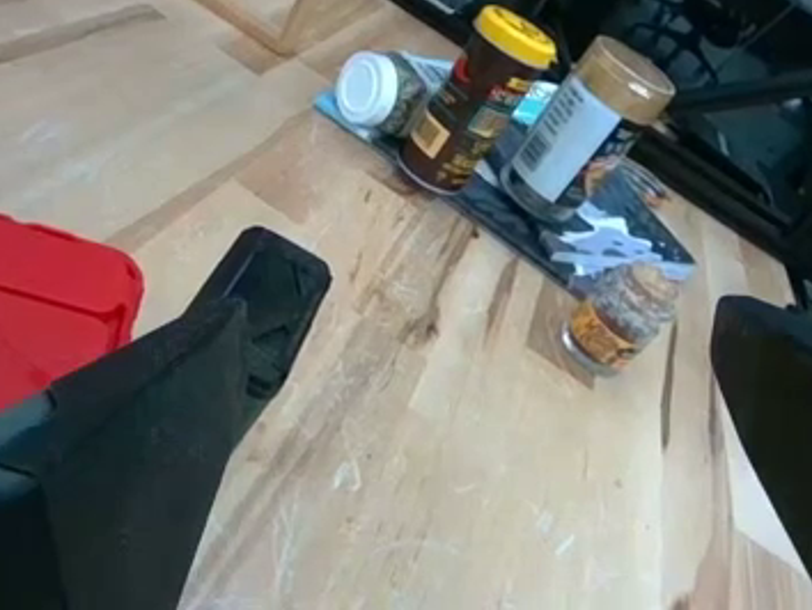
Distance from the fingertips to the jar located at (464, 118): 33 centimeters.
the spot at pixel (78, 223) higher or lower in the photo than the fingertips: Higher.
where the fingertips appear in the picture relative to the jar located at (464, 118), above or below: Below.
